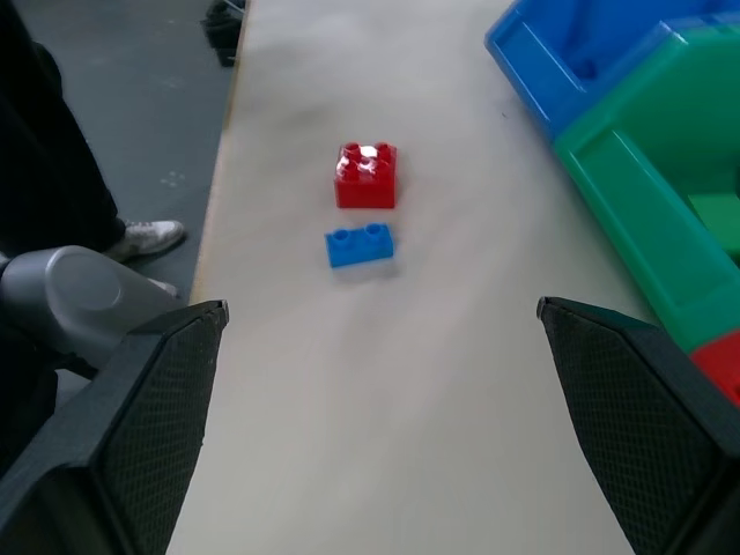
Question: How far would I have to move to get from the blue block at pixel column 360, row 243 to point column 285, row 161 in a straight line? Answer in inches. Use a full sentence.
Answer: In the real scene, the blue block at pixel column 360, row 243 and point column 285, row 161 are separated by 3.6 in, point to point.

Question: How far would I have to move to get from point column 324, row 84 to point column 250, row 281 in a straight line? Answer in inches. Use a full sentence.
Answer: In the real scene, point column 324, row 84 and point column 250, row 281 are separated by 7.3 in, point to point.

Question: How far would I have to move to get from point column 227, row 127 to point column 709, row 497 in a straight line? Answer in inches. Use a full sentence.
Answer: In the real scene, point column 227, row 127 and point column 709, row 497 are separated by 12.1 in, point to point.

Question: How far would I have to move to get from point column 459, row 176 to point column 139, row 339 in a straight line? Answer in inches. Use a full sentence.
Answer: In the real scene, point column 459, row 176 and point column 139, row 339 are separated by 8.7 in, point to point.

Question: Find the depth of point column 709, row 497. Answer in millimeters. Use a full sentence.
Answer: From the viewpoint of this photo, point column 709, row 497 is 57 mm away.

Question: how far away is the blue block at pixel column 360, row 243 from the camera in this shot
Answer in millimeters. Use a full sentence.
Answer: The z-distance from the camera to the blue block at pixel column 360, row 243 is 221 mm.

